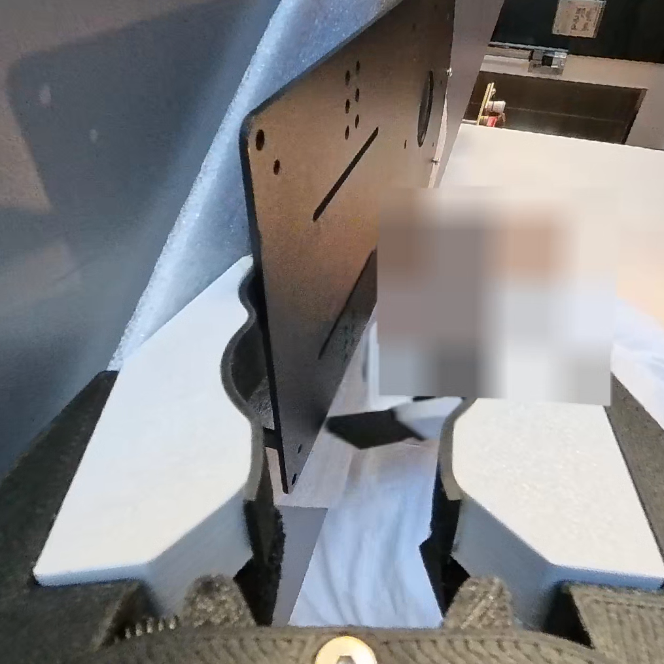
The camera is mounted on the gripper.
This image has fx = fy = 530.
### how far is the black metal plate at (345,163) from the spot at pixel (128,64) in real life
Roughly 7.1 centimeters.

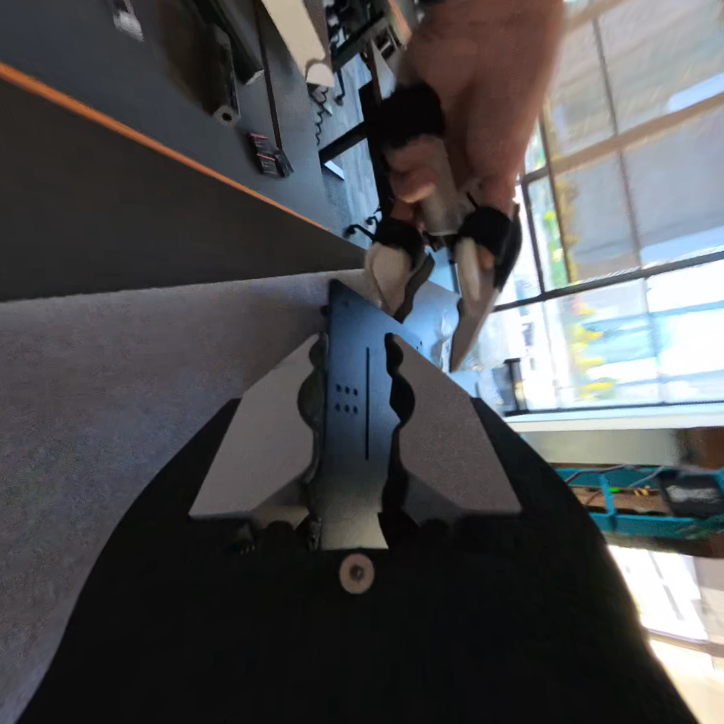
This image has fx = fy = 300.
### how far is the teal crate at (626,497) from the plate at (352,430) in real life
Roughly 31.3 centimeters.

